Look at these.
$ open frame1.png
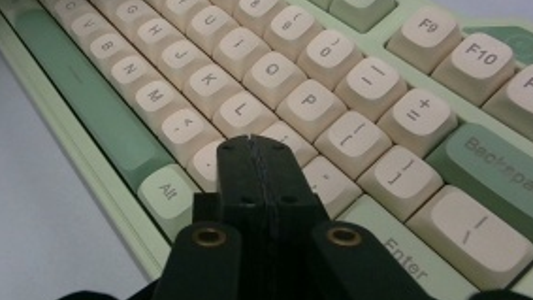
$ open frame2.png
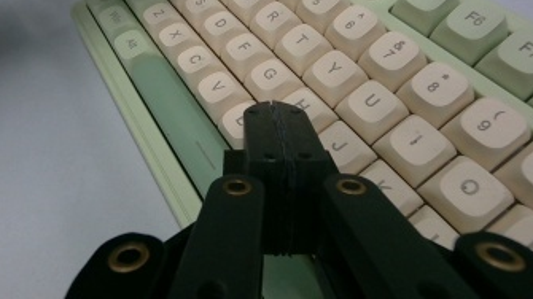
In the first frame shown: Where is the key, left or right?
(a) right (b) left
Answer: a
